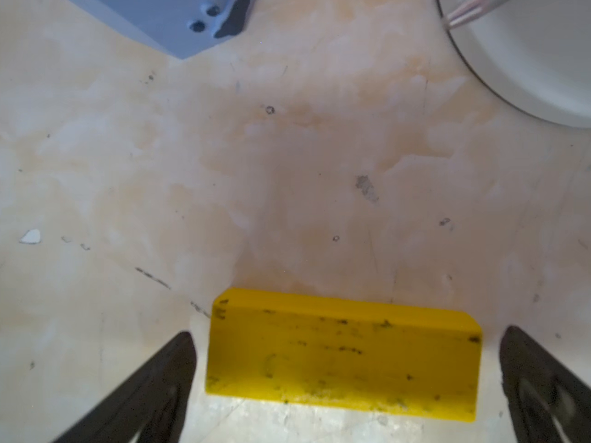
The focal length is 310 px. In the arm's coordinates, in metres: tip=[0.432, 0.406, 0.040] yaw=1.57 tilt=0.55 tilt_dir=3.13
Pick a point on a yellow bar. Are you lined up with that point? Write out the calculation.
Yellow bar: at (342, 359)
Going straight down, the gripper lands at: (342, 343)
Offset right in the picture ≈ 0.000 m
Offset up in the picture ≈ -0.005 m
Picture right, in the arm's axes = (cos(yaw), sin(yaw)) = (cos(1.57), sin(1.57)) = (0.001, 1.000)
Picture up, in the arm's axes = (-sin(yaw), cos(yaw)) = (-1.000, 0.001)
Move = offset right * picture right + offset up * picture up = 0.000 * (0.001, 1.000) + (-0.005) * (-1.000, 0.001) = (0.005, 0.000) m
Target = tip + move = (0.432, 0.406) + (0.005, 0.000) = (0.437, 0.406) m
Distance to move = sqrt(0.005^2 + 0.000^2) = 0.005 m
Lined up (within 0.02 m)? 0.005 < 0.02, so yes
